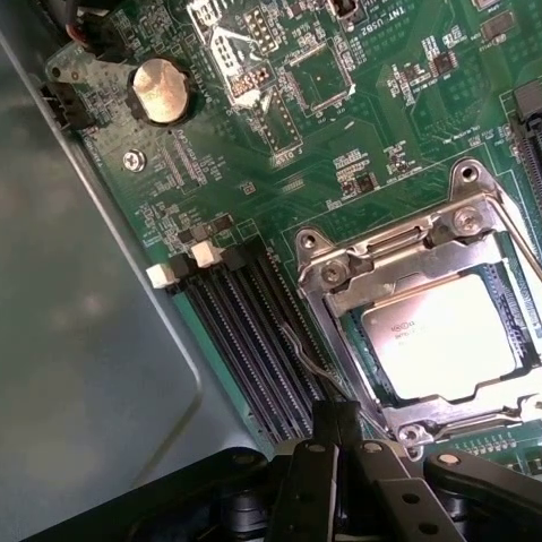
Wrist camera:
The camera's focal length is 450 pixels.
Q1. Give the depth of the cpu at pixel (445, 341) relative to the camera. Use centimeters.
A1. 14.9 centimeters

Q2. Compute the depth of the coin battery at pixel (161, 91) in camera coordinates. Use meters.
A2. 0.145 meters

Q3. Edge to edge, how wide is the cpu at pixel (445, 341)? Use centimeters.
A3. 4.2 centimeters

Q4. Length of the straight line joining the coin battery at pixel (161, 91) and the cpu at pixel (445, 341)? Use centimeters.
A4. 12.5 centimeters

